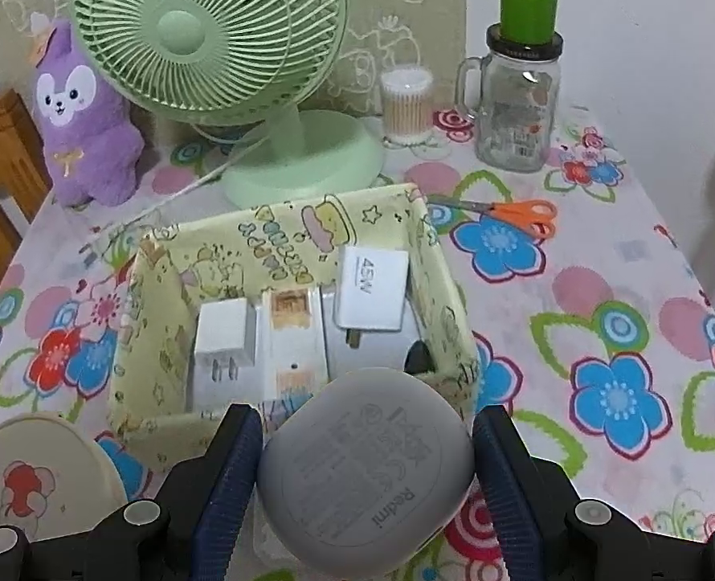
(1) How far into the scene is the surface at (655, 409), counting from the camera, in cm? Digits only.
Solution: 30.1
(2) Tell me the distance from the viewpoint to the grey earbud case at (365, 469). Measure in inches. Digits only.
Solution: 4.2
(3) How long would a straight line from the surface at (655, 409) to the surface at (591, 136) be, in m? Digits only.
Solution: 0.346
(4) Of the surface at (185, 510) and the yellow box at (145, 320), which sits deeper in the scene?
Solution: yellow box at (145, 320)
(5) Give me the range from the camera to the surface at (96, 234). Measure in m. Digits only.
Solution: 0.485
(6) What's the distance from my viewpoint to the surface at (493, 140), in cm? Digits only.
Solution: 45.8
